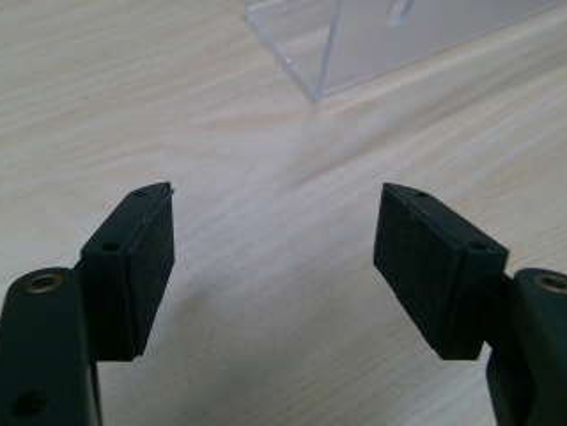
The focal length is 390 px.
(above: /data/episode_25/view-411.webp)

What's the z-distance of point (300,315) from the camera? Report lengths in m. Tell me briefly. Looks like 0.117 metres.
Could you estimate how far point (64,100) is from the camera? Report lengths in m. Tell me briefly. I'd estimate 0.149 metres.
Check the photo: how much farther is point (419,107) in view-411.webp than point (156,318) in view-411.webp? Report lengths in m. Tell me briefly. My estimate is 0.052 metres.
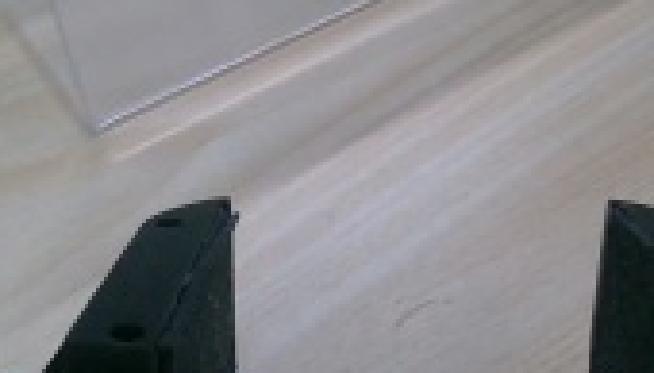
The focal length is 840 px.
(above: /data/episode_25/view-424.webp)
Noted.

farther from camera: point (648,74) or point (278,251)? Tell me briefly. Looks like point (648,74).
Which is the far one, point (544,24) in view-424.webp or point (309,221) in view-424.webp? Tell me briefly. Point (544,24) in view-424.webp is more distant.
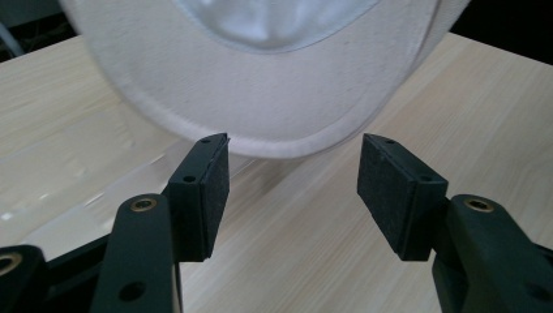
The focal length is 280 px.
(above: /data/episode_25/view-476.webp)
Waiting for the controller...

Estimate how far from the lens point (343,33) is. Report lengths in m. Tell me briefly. I'd estimate 0.177 metres.
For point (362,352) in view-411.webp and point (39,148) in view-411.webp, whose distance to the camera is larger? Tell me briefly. Point (39,148) in view-411.webp is further.
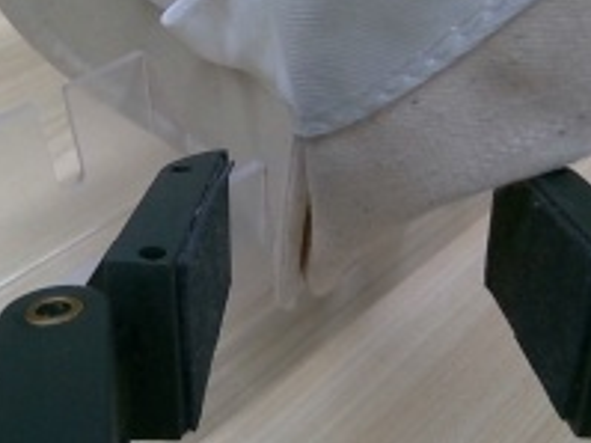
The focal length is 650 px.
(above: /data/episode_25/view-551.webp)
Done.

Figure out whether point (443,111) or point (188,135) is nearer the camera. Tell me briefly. Point (443,111) is the nearer one.
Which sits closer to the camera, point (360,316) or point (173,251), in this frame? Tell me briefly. Point (173,251) is in front.
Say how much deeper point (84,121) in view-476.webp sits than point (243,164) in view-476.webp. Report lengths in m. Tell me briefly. by 0.038 metres
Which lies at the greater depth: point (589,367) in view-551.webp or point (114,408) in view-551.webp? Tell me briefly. Point (589,367) in view-551.webp is farther.
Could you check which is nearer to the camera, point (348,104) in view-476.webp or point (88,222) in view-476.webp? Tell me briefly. It's point (348,104) in view-476.webp.
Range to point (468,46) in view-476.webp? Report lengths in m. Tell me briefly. It's about 0.371 metres away.
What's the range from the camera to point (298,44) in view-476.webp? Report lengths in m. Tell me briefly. Looks like 0.181 metres.
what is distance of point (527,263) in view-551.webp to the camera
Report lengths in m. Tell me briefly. Maybe 0.098 metres.
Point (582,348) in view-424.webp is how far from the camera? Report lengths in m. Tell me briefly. Its depth is about 0.151 metres.
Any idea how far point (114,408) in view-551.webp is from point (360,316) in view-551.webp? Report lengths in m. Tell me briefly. Around 0.176 metres, point to point.
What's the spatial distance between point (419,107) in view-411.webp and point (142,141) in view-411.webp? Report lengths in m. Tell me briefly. Estimated: 0.113 metres.
